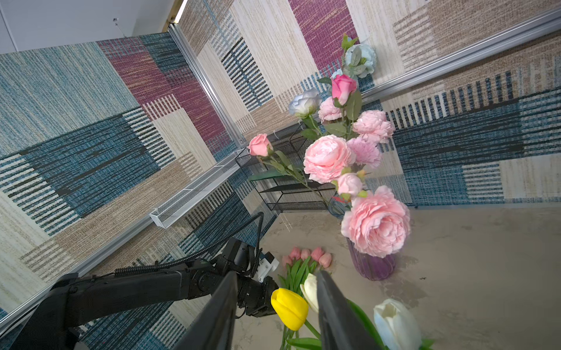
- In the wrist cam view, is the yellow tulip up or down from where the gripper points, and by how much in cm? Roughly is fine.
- About 14 cm down.
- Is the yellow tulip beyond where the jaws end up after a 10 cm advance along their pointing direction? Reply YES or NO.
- NO
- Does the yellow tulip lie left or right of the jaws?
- The answer is right.
